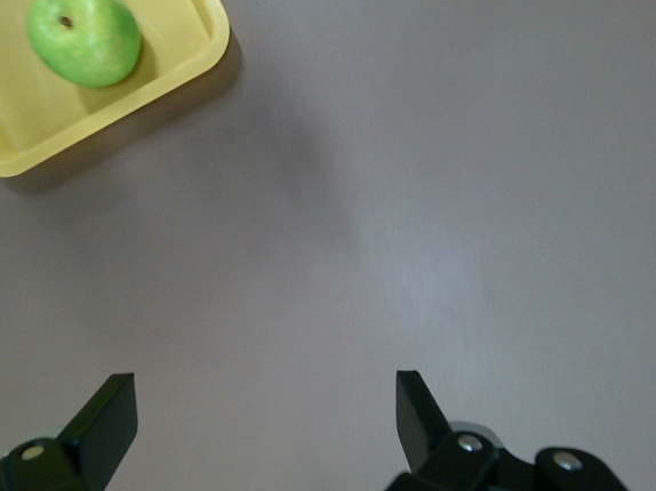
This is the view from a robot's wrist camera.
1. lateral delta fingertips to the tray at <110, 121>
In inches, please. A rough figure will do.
6 inches to the left
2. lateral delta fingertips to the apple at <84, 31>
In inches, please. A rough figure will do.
6 inches to the left
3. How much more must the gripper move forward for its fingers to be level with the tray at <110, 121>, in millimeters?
approx. 227 millimeters
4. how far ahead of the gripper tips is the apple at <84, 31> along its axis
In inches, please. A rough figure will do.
approx. 7 inches
